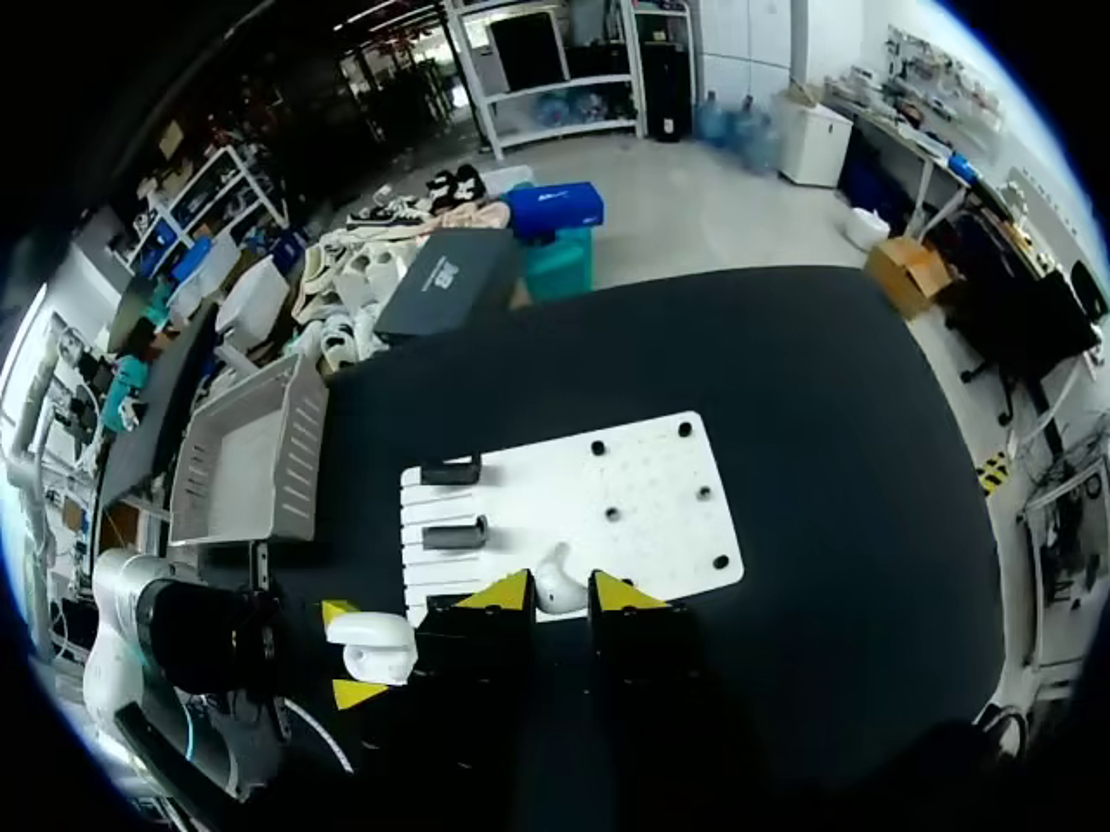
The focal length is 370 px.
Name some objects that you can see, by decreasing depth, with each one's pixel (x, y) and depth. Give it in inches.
- teal storage bin: [559, 269], 44.5 in
- blue box: [545, 210], 42.6 in
- shoe: [441, 188], 39.2 in
- shoe: [469, 188], 38.0 in
- shoe: [406, 212], 35.4 in
- white perforated board: [644, 503], 11.8 in

